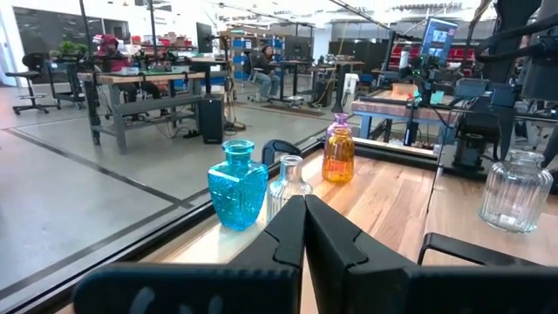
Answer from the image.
For a two-finger grasp, how wide is the yellow vase? Measure in meters.
Answer: 0.061 metres.
What's the biggest dimension of the yellow vase? Measure in meters.
Answer: 0.111 metres.
How much distance separates the camera from the yellow vase? Measure in meters.
Answer: 0.590 metres.
